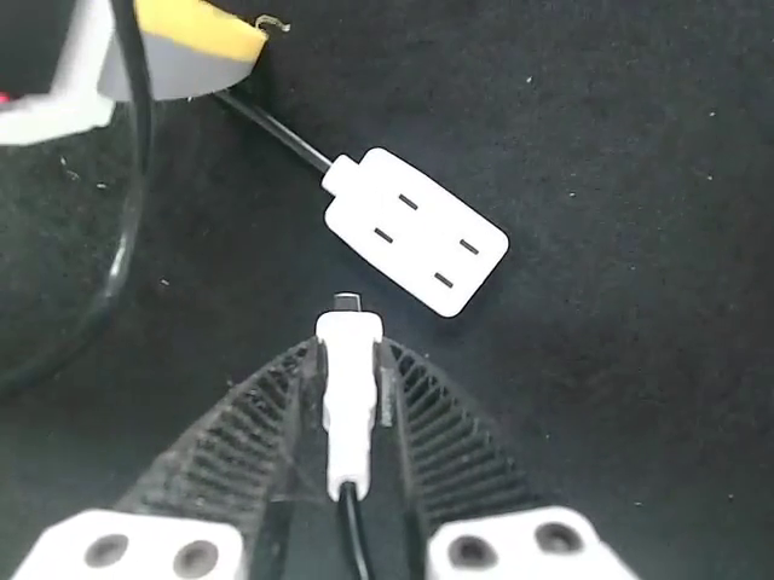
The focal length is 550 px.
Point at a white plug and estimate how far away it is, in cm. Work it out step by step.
Pixel: (415, 232)
Endpoints: (330, 169), (483, 281)
Size in the image = √((483 − 330)² + (281 − 169)²) = 190 px
Real size ≈ 5.5 cm
Distance = focal length × real size ÷ size in the image = 550 × 5.5 ÷ 190 = 15.9 cm
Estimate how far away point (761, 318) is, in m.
0.18
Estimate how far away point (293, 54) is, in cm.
16.8
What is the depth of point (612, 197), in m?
0.17
